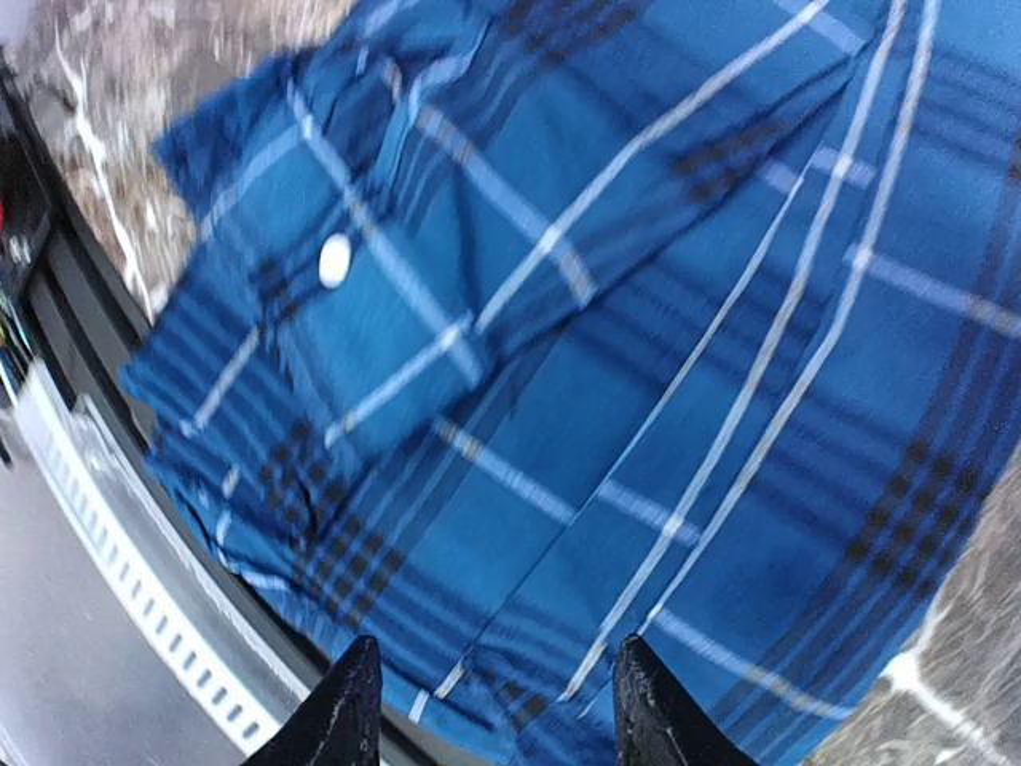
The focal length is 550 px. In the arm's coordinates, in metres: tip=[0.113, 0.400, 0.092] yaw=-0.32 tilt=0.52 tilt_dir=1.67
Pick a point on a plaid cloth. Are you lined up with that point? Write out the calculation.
Plaid cloth: at (658, 366)
Going straight down, the gripper lands at: (552, 559)
Offset right in the picture ≈ 0.031 m
Offset up in the picture ≈ 0.058 m
Picture right, in the arm's axes = (cos(yaw), sin(yaw)) = (cos(-0.32), sin(-0.32)) = (0.949, -0.315)
Picture up, in the arm's axes = (-sin(yaw), cos(yaw)) = (0.315, 0.949)
Move = offset right * picture right + offset up * picture up = 0.031 * (0.949, -0.315) + 0.058 * (0.315, 0.949) = (0.048, 0.045) m
Target = tip + move = (0.113, 0.400) + (0.048, 0.045) = (0.161, 0.445) m
Distance to move = sqrt(0.048^2 + 0.045^2) = 0.066 m
Lined up (within 0.02 m)? 0.066 >= 0.02, so no
